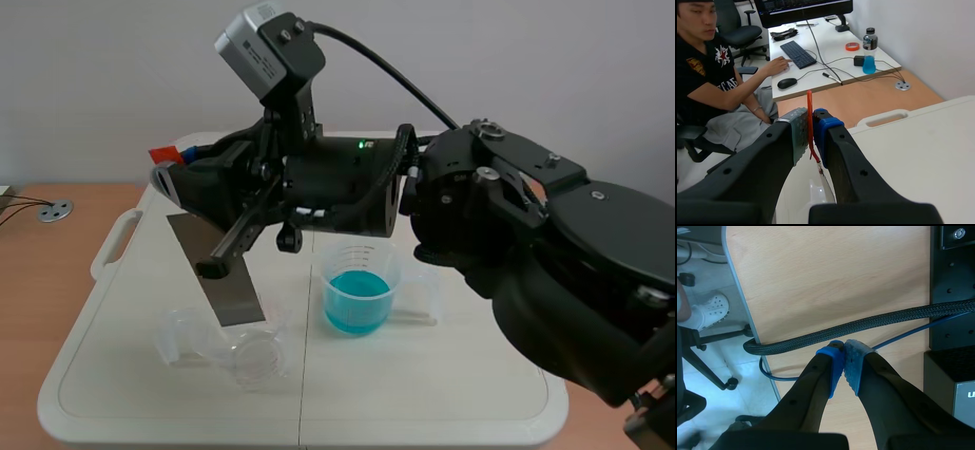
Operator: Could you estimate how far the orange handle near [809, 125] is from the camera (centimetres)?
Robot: About 12.5 centimeters
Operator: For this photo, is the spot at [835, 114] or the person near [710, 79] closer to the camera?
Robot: The spot at [835, 114]
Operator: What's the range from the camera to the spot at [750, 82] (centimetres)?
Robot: About 97.4 centimeters
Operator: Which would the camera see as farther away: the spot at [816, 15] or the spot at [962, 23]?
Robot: The spot at [816, 15]
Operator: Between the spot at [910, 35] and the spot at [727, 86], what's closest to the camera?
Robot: The spot at [910, 35]
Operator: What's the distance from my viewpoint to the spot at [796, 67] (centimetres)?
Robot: About 106.4 centimeters
